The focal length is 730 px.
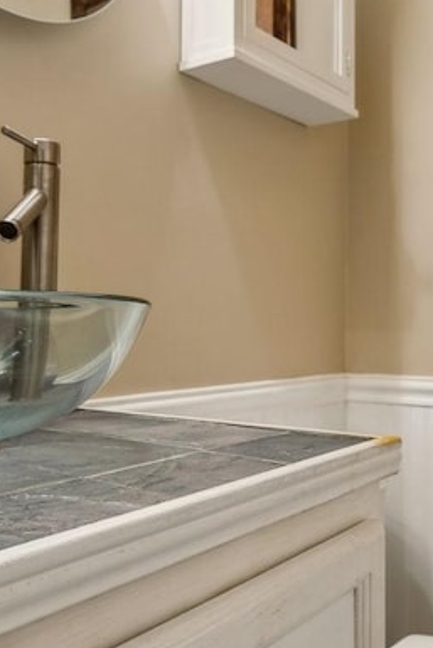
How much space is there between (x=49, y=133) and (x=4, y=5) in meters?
0.16

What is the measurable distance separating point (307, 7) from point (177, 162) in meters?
0.41

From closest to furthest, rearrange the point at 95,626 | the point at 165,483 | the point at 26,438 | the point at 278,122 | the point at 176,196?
1. the point at 95,626
2. the point at 165,483
3. the point at 26,438
4. the point at 176,196
5. the point at 278,122

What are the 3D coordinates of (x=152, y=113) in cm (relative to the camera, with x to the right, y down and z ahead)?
(-10, -33, 115)

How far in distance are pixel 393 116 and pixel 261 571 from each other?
1.31 m

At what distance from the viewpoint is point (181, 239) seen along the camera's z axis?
121 cm

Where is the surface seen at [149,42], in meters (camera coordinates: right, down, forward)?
(-0.10, -0.44, 1.14)

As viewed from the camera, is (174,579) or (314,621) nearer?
(174,579)

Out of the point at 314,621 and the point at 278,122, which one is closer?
the point at 314,621

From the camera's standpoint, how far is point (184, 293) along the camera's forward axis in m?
1.22

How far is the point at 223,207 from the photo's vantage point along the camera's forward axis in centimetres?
130

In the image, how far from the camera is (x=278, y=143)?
56.9 inches

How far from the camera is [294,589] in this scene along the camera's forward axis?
21.6 inches

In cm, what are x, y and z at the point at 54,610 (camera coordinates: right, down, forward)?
(-8, 14, 37)

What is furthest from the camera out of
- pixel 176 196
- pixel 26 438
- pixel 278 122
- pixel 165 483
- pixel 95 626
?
pixel 278 122

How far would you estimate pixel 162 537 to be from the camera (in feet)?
1.40

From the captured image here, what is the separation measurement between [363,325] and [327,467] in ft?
3.66

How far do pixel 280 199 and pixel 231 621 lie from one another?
1072 mm

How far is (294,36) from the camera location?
128 cm

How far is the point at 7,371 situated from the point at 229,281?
78 centimetres

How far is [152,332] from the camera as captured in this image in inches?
45.3

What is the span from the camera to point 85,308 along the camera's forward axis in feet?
1.99
